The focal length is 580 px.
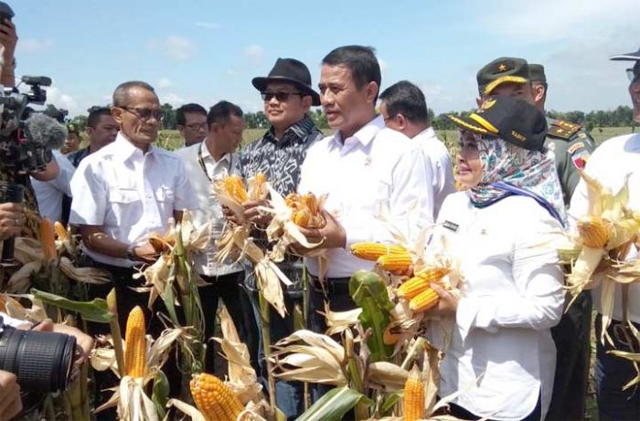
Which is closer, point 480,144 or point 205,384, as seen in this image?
point 205,384

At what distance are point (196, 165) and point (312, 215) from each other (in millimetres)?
1798

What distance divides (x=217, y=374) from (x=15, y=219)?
251 centimetres

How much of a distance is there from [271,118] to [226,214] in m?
0.83

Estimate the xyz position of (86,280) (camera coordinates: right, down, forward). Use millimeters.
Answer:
(-1305, 393, 3217)

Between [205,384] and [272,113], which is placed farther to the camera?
[272,113]

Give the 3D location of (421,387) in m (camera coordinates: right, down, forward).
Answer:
(0.28, 0.49, 1.59)

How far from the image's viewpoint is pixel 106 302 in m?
1.78

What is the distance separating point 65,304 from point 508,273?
1.41 meters

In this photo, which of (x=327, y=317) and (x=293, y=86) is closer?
(x=327, y=317)

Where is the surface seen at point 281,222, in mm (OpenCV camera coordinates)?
(-177, 54, 2615)

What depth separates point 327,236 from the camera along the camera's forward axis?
99.5 inches

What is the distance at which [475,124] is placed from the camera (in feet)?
6.66

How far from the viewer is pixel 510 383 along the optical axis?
75.0 inches

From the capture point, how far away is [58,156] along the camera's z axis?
4.15 m

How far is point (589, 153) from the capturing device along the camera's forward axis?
131 inches

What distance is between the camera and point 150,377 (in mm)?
2016

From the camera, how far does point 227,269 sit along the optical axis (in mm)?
3814

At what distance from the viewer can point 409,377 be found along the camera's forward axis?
159 cm

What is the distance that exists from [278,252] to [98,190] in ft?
4.18

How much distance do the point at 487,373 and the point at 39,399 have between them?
1.43 meters

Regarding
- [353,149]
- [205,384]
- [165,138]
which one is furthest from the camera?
[165,138]

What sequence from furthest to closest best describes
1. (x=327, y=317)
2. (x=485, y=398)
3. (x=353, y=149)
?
1. (x=353, y=149)
2. (x=327, y=317)
3. (x=485, y=398)
